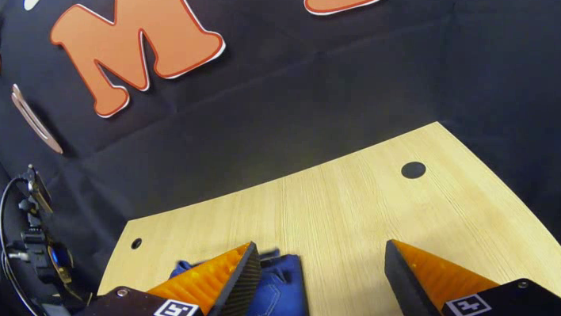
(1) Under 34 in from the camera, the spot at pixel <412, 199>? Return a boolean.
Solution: True
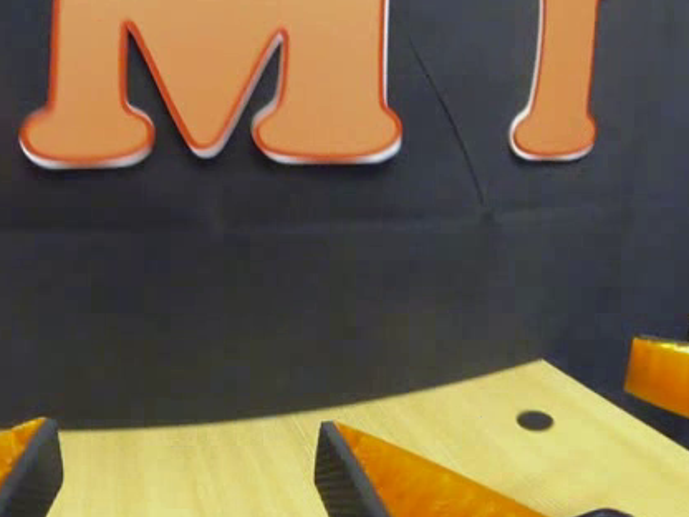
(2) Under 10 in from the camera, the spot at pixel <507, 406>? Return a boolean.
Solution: False
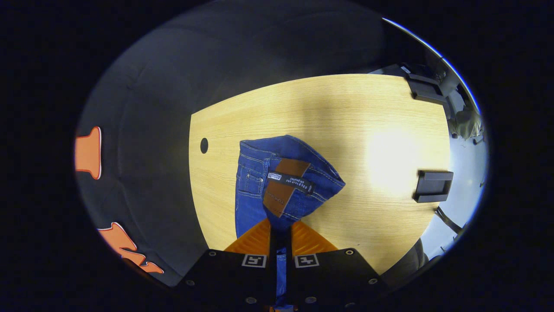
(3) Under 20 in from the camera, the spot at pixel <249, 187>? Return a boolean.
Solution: True
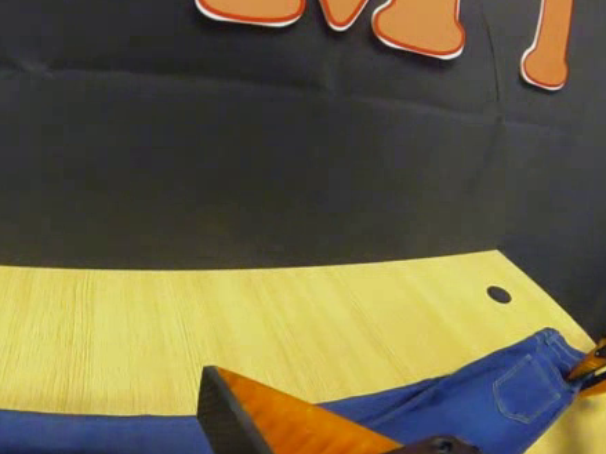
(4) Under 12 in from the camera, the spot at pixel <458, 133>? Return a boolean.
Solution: False
